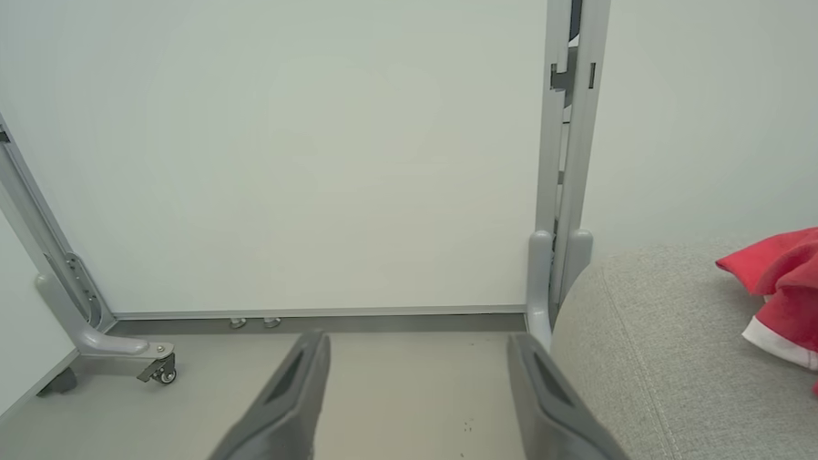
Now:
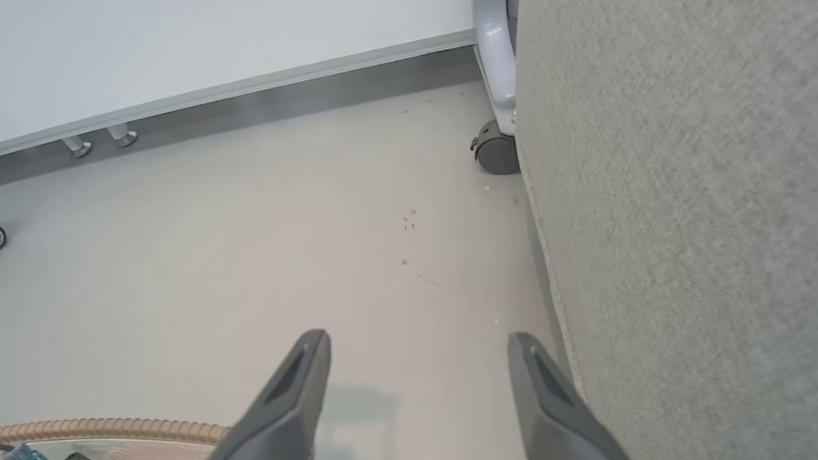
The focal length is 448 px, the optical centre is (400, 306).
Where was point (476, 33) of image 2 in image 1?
[526, 308]
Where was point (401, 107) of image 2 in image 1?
[468, 342]
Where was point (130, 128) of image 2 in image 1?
[274, 316]
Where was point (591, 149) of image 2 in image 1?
hidden
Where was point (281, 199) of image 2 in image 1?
[378, 392]
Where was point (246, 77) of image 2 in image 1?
[369, 307]
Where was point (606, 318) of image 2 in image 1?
out of view
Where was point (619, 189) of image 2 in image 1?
hidden
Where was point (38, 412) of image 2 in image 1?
out of view
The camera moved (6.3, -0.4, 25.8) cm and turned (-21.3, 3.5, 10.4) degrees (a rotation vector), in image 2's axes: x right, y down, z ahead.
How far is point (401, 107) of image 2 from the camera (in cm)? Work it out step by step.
In image 1: (468, 342)
Lens distortion: small
Without the rotation = (468, 342) rotated by (21.3, -3.5, -10.4) degrees = (432, 162)
Shift in y = 162 - 107 = 55 px
Pixels from centre = 162 - 306 = -144 px
Depth = (focal length · move down - pixels from centre · move ahead) / shift = (448 · (-0.4) - (-144) · 25.8) / 55 = (-179.2 - (-3715.2)) / 55 = 3536 / 55 = 64.3 cm
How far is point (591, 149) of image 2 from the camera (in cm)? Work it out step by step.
In image 1: hidden, so can't triangulate
Depth ≈ 19.2 cm
